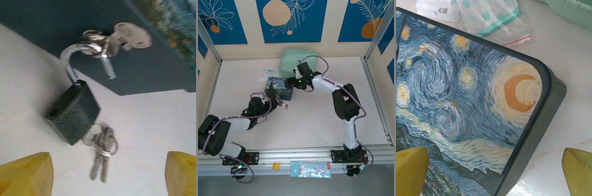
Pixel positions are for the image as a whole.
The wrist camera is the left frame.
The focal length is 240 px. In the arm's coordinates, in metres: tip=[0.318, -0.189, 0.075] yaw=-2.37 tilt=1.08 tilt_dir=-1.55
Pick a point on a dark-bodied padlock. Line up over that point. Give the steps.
Dark-bodied padlock: pixel (73, 111)
Spot straight below the gripper: (25, 157)
Offset right in the image ≈ 0.016 m
Offset up in the image ≈ 0.025 m
Image right, in the arm's axes = (cos(yaw), sin(yaw)) = (cos(-2.37), sin(-2.37)) = (-0.717, -0.697)
Image up, in the arm's axes = (-sin(yaw), cos(yaw)) = (0.697, -0.717)
Move = offset right × image right + offset up × image up = 0.016 × (-0.717, -0.697) + 0.025 × (0.697, -0.717) = (0.006, -0.029) m
Target = tip + move = (0.318, -0.189) + (0.006, -0.029) = (0.324, -0.218) m
Distance to move = √(0.006² + (-0.029)²) = 0.030 m
Lined up before the move (within 0.02 m)? 0.030 ≥ 0.02, so no
